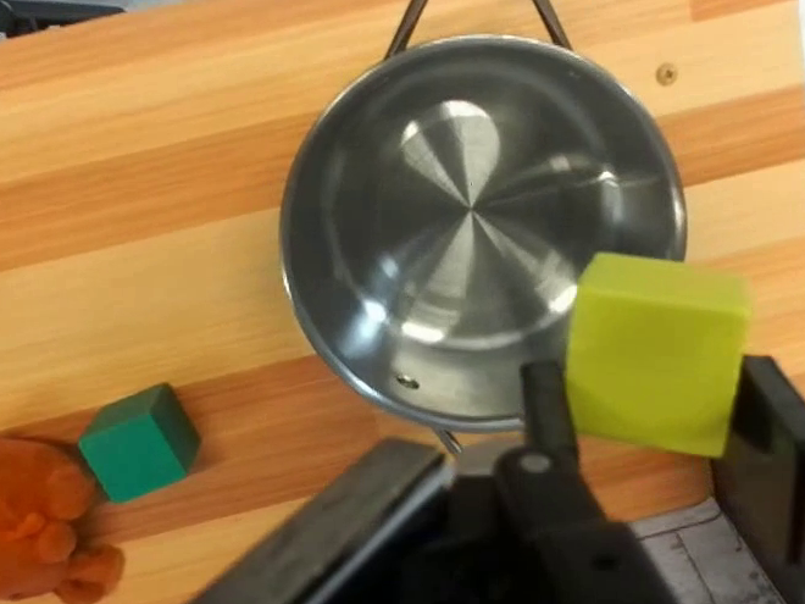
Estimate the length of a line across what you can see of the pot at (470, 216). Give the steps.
Actual span ≈ 12.2 cm
Edge pixels: (321, 357), (601, 68)
Span in the image = √((601 - 321)² + (357 - 68)²) = 402 px
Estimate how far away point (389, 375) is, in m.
0.299
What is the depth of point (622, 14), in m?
0.320
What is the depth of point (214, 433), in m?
0.352
